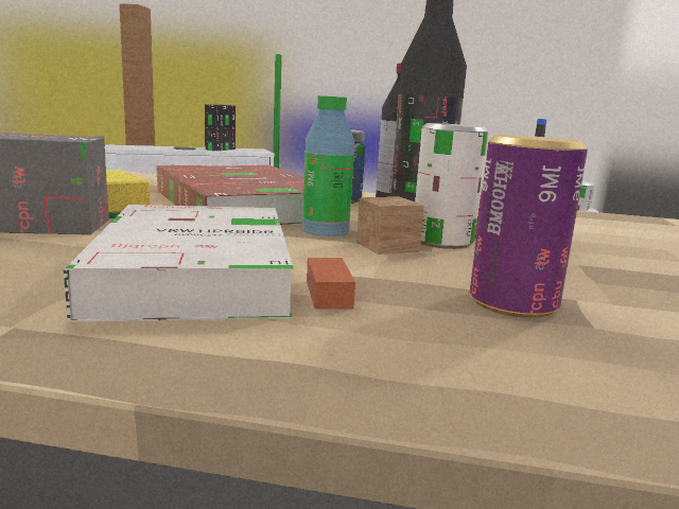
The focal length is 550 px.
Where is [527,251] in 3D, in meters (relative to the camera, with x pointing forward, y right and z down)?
(0.370, 0.127, -0.002)

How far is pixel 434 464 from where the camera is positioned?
23.1 centimetres

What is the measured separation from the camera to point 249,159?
2.414 meters

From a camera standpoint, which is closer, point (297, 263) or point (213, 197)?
point (297, 263)

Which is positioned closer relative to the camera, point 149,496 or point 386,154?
point 386,154

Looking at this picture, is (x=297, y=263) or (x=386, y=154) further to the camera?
(x=386, y=154)

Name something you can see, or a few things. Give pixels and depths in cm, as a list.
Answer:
- book [234,188]: 63.3 cm
- block [330,283]: 37.7 cm

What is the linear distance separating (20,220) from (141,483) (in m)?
0.866

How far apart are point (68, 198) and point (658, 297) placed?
52.8 centimetres

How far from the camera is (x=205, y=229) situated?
440mm

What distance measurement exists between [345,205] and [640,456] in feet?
1.297

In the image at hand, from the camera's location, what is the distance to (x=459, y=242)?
1.830 feet

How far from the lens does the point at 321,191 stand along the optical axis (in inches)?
22.51

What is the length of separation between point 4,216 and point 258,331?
12.98 inches

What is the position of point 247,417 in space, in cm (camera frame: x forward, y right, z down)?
(24.9, -4.1, 7.3)

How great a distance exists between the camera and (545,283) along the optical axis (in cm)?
37.6

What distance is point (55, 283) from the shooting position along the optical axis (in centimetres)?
40.2

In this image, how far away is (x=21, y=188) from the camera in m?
0.517
